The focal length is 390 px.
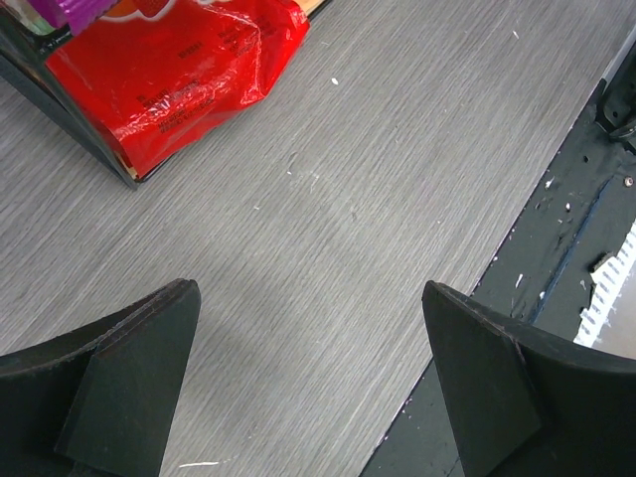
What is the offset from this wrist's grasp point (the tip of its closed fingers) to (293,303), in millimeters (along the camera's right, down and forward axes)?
(-14, 25, 121)

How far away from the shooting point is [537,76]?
353mm

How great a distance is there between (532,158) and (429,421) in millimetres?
240

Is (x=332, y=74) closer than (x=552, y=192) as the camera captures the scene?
Yes

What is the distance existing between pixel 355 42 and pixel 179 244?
0.664 feet

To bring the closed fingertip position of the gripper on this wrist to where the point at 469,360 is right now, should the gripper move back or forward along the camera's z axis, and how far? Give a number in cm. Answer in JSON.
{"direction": "back", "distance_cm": 4.3}

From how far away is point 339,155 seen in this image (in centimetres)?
28.9

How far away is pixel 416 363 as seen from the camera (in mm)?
294

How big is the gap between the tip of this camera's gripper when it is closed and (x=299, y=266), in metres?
0.12

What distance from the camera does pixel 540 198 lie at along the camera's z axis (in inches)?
13.44

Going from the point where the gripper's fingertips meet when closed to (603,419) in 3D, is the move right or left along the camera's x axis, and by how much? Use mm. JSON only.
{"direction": "right", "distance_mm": 46}

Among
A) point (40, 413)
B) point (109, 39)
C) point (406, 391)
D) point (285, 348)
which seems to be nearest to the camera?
point (40, 413)

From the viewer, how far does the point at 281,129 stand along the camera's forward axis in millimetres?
278

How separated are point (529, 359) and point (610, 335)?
360 mm

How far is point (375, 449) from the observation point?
0.28 meters

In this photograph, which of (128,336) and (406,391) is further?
(406,391)

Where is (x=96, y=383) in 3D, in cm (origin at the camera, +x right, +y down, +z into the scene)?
(-4.6, 2.9, 8.0)

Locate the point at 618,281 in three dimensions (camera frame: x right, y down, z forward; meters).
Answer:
(0.279, 0.038, 0.359)

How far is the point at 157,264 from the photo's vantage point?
246 mm

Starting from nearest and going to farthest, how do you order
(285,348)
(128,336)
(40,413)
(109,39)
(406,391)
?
(40,413), (128,336), (109,39), (285,348), (406,391)

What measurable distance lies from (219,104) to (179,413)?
0.19 metres

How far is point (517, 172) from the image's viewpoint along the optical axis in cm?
33.7

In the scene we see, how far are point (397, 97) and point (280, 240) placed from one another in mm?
148

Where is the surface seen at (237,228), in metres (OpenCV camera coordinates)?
(-0.055, -0.008, 0.263)

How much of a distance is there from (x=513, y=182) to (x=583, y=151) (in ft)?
0.30

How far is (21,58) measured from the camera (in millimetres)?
95

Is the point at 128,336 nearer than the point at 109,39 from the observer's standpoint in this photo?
Yes
